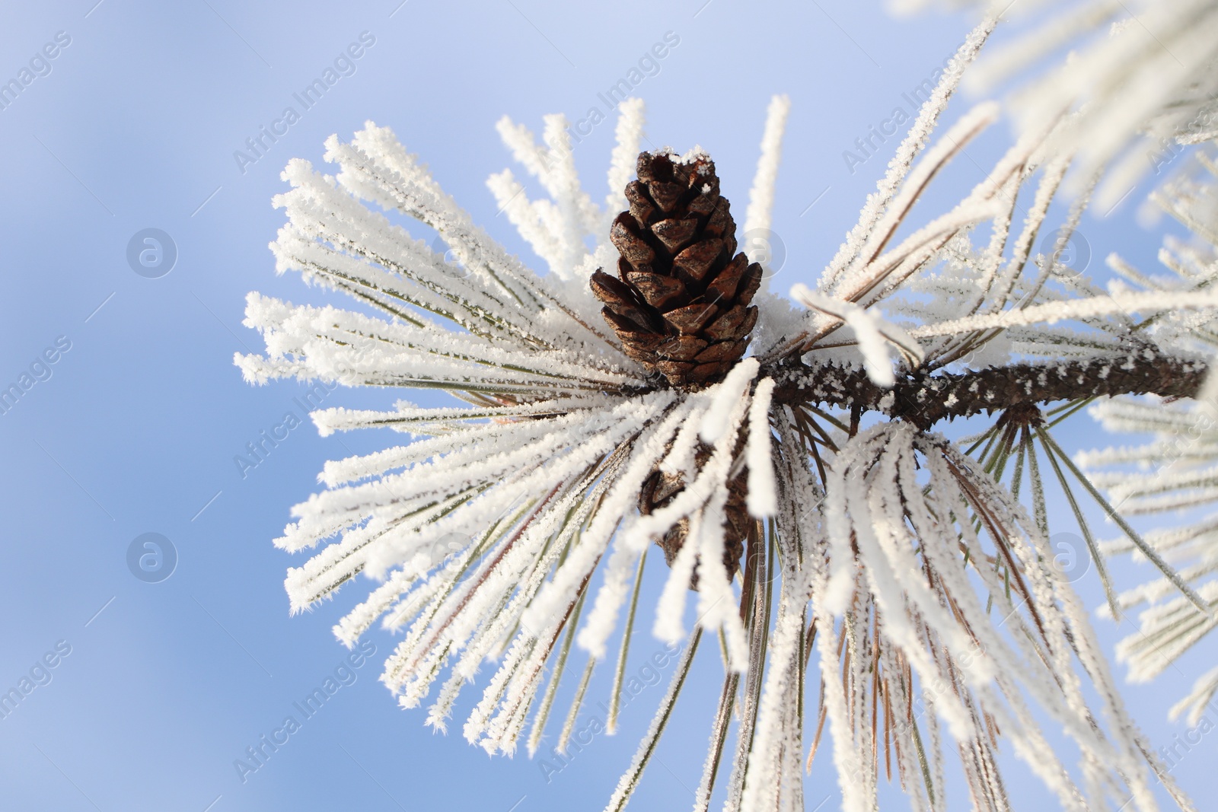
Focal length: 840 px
Camera-to-pine cone seen at (x=680, y=273) range?
A. 74.5 cm
B. 35.6 cm
C. 17.0 cm
D. 156.0 cm
Answer: C. 17.0 cm
how wide the pine cone seen at (x=680, y=273) is?
A. 3.4 cm
B. 1.9 cm
C. 0.6 cm
D. 1.0 cm
Answer: A. 3.4 cm
What's the biggest dimension of the pine cone seen at (x=680, y=273)?
A. 4.8 cm
B. 2.7 cm
Answer: A. 4.8 cm
